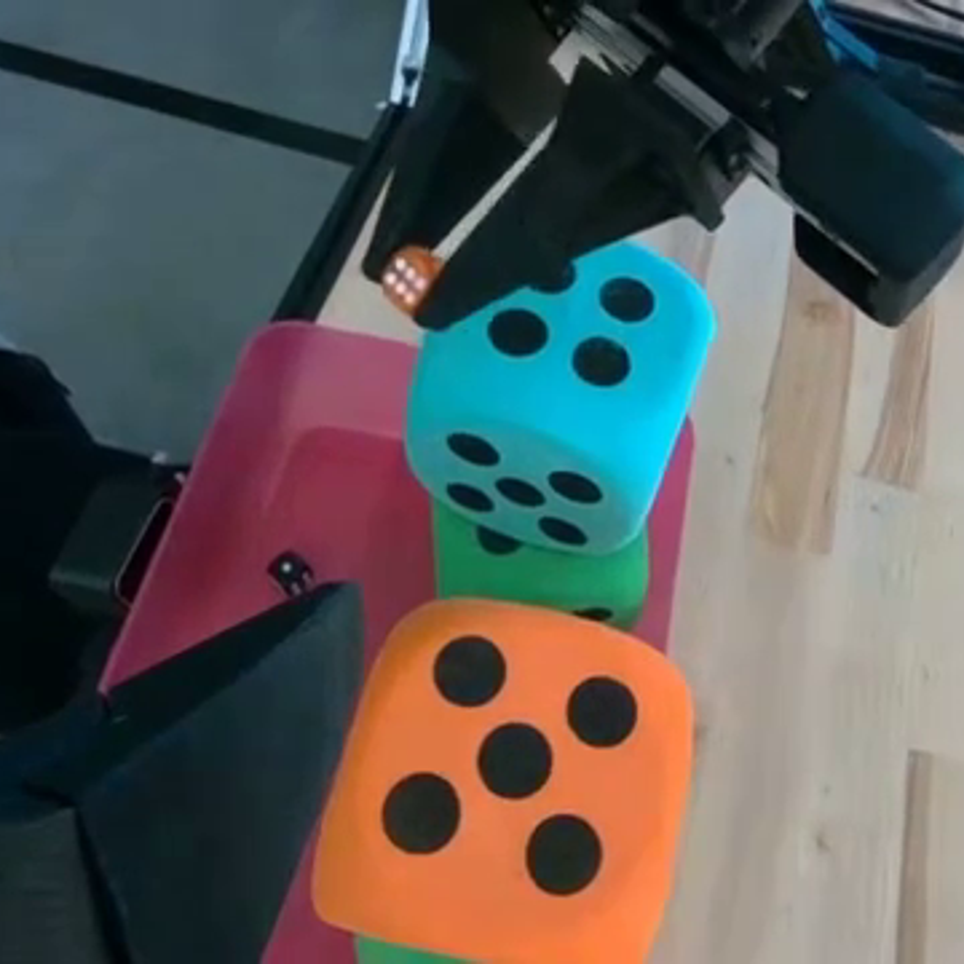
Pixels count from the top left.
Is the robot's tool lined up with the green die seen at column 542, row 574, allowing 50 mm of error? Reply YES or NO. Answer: NO
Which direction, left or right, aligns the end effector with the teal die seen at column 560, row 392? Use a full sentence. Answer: The teal die seen at column 560, row 392 is positioned to the gripper's left.
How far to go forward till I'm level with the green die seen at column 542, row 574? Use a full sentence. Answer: In the pointing direction, the distance still to close between the jaws and the green die seen at column 542, row 574 is 17.9 cm.
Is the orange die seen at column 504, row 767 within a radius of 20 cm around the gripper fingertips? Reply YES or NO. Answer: YES
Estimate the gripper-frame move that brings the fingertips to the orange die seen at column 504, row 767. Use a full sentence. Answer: Using the gripper's own axes, the move from the fingertips to the orange die seen at column 504, row 767 is 3.6 cm to the left, 7.4 cm down and 6.6 cm forward.
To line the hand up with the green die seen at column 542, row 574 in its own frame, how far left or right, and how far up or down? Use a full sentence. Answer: To center the green die seen at column 542, row 574 on the tool axis, the gripper moves 3.7 cm to the left and 8.3 cm down.
